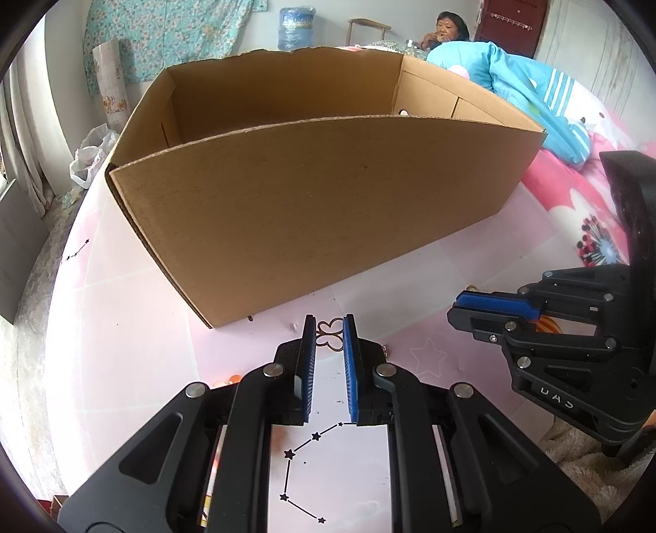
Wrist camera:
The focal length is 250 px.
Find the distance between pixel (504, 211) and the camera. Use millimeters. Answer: 231 mm
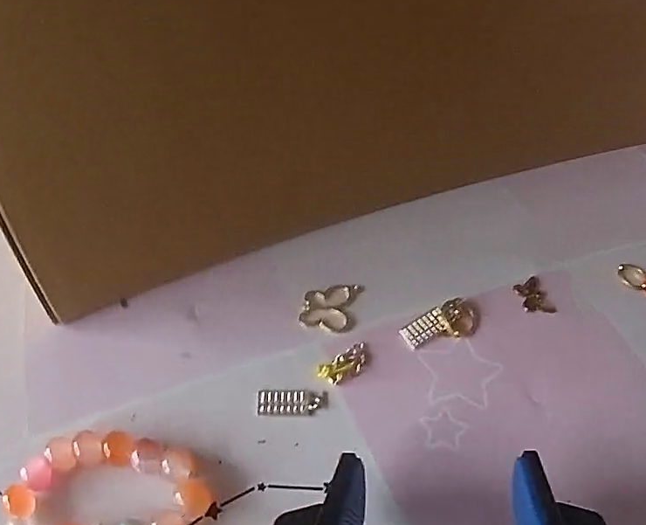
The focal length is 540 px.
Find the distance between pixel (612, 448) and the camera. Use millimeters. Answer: 129 mm
